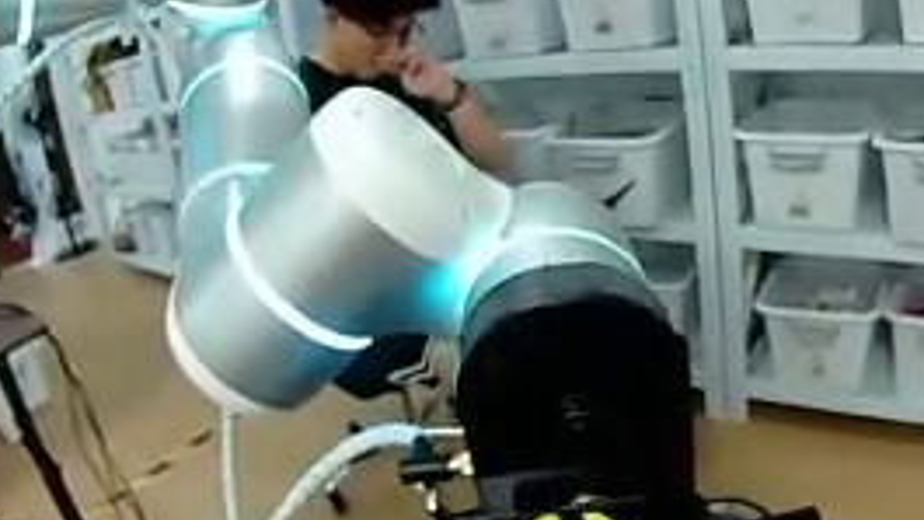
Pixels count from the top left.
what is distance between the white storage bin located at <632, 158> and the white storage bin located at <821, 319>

576 mm.

